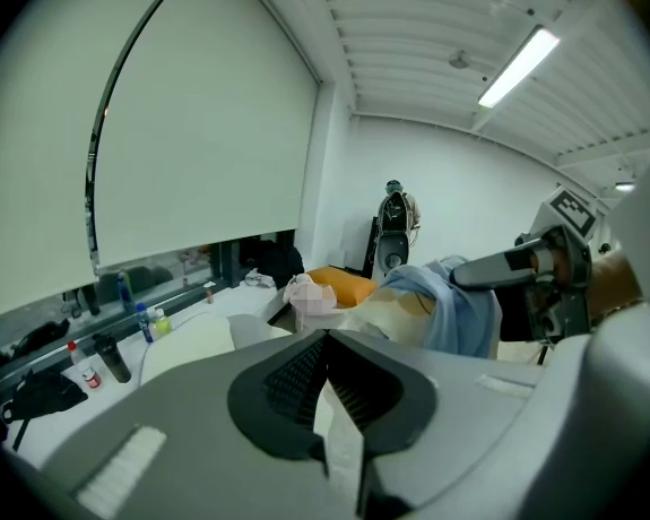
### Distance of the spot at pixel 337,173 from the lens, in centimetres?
221.2 centimetres

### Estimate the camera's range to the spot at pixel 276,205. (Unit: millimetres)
1431 millimetres

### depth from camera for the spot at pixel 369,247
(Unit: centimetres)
244.4 centimetres

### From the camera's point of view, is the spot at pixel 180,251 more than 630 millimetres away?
yep

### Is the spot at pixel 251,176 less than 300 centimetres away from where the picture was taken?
yep

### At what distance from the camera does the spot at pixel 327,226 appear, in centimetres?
228.6 centimetres

